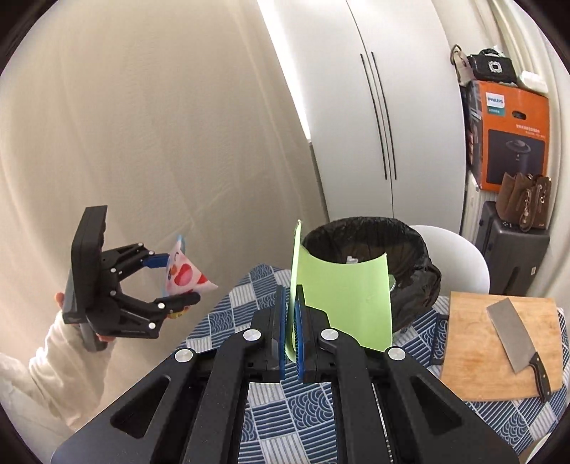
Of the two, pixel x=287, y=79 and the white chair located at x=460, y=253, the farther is pixel x=287, y=79.
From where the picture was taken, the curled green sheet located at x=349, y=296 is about 15.4 cm away.
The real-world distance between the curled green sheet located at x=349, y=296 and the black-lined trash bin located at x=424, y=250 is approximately 23.2 cm.
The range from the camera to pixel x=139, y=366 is 55.1 cm.
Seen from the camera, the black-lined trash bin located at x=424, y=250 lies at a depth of 30.2 cm.
